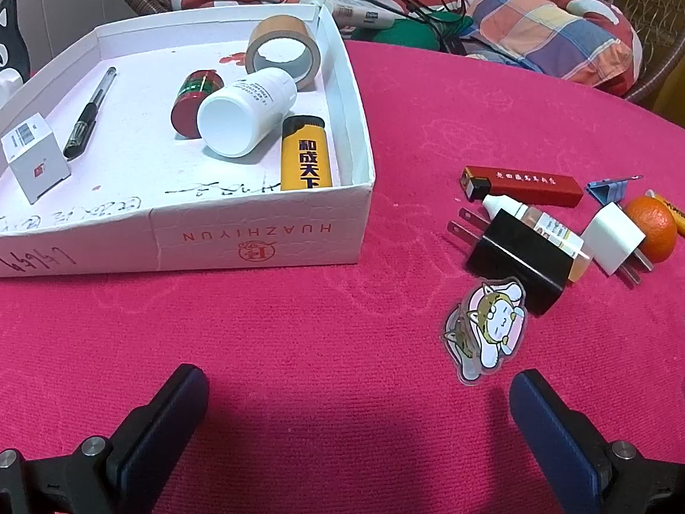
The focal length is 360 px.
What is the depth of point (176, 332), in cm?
12.2
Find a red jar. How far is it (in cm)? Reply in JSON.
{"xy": [193, 98], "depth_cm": 16.7}
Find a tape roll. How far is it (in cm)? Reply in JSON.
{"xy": [282, 50], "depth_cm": 22.5}
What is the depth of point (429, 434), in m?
0.113
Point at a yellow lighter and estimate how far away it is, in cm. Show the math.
Position in the image: (306, 156)
Edge pixels: (281, 154), (328, 150)
Size in the image = sqrt((328 - 281)**2 + (154 - 150)**2) = 47 px
Real size ~ 2.3 cm
Distance from the camera = focal length * real size / size in the image = 360 * 2.3 / 47 = 17.6 cm
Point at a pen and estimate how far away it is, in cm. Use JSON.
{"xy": [92, 115], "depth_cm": 18.7}
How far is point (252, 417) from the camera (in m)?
0.109
